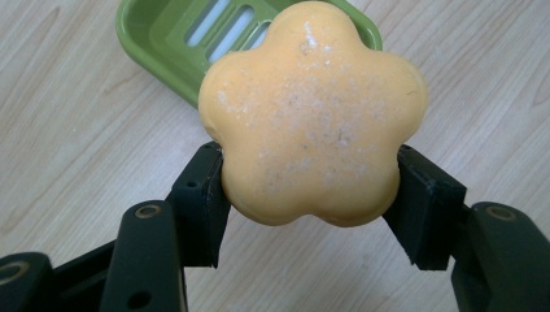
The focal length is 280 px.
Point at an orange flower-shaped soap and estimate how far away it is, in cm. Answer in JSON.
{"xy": [311, 100], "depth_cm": 6.9}
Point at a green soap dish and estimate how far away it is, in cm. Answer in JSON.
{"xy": [178, 34], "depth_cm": 17.0}
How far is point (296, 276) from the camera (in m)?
0.187
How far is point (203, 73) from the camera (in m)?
0.169
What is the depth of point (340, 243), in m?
0.186
